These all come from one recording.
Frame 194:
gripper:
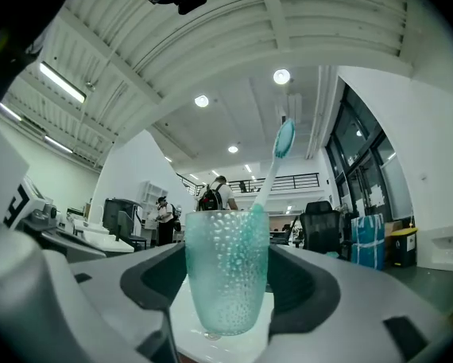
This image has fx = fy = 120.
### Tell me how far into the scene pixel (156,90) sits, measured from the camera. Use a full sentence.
Measured from the camera, pixel (156,90) is 1.42 meters away.

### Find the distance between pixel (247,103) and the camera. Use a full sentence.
Looking through the camera, pixel (247,103) is about 4.43 meters away.

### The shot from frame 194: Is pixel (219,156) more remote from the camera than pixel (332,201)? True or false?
True.

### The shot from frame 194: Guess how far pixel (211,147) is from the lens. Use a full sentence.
Relative to the camera, pixel (211,147) sits at a depth of 7.04 meters.

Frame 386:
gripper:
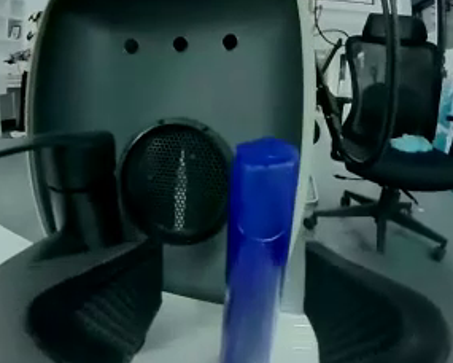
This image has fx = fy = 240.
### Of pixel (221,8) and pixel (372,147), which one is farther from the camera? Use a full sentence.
In terms of distance to the camera, between pixel (372,147) and pixel (221,8) the larger belongs to pixel (372,147).

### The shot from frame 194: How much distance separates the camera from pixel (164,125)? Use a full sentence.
Judging by eye, pixel (164,125) is 5.59 meters from the camera.

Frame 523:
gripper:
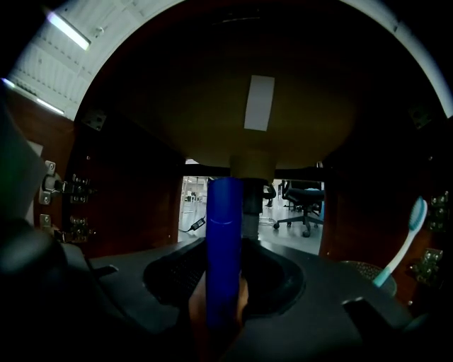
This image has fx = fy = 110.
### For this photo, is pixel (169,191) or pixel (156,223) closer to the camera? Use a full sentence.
Of pixel (156,223) and pixel (169,191), the one nearer the lens is pixel (156,223).

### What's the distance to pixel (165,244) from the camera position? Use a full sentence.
Seen from the camera, pixel (165,244) lies at a depth of 0.32 meters.

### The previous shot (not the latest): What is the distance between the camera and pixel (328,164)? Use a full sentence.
The camera is separated from pixel (328,164) by 1.98 meters.

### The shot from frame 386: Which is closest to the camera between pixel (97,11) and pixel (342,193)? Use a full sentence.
Of pixel (97,11) and pixel (342,193), the one in front from the camera's view is pixel (97,11).

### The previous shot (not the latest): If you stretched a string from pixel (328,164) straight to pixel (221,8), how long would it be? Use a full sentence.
In the real scene, pixel (328,164) and pixel (221,8) are separated by 1.96 meters, point to point.

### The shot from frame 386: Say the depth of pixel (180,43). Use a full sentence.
The estimated depth of pixel (180,43) from the camera is 0.27 meters.

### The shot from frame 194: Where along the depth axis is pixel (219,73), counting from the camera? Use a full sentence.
The photo places pixel (219,73) at a depth of 1.10 meters.

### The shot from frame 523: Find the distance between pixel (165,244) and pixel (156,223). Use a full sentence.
The distance from pixel (165,244) to pixel (156,223) is 0.09 meters.

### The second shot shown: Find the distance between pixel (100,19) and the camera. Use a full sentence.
Pixel (100,19) lies at roughly 0.24 meters from the camera.

